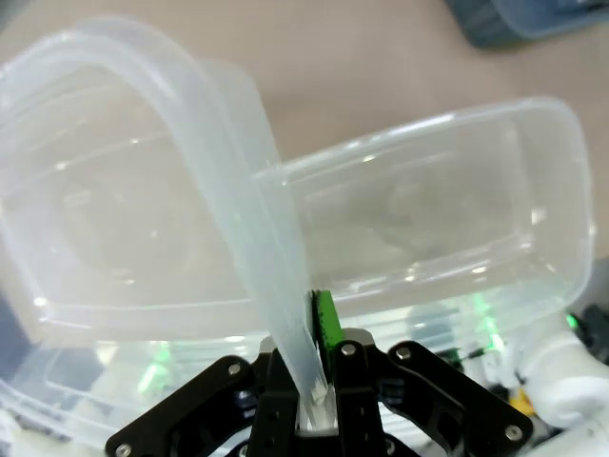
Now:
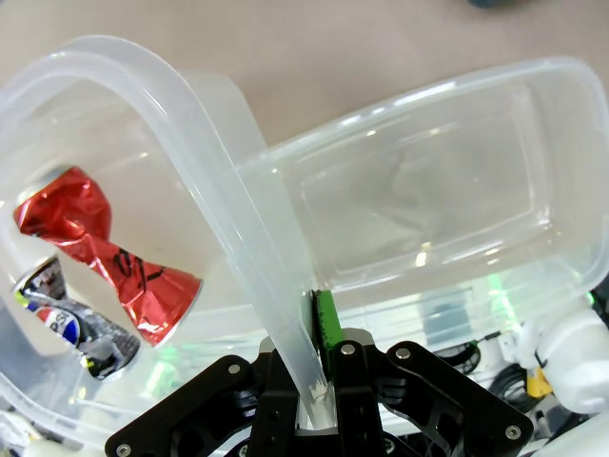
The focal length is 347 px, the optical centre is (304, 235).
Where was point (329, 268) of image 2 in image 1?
[325, 278]
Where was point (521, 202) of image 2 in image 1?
[506, 227]
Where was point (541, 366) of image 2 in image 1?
[522, 383]
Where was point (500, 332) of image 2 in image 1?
[483, 351]
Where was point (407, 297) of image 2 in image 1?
[397, 310]
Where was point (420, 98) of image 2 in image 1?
[418, 129]
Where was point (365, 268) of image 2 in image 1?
[360, 280]
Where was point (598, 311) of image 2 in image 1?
[578, 334]
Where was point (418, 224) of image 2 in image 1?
[410, 242]
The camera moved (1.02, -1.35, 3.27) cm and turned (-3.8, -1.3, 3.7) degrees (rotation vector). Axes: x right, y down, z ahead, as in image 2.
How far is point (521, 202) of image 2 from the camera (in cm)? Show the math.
In image 1: (506, 227)
Lens distortion: too large to triangulate
Depth by eye ≈ 31.3 cm
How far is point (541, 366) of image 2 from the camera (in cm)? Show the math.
In image 1: (522, 383)
Lens distortion: too large to triangulate
Depth by eye ≈ 35.9 cm
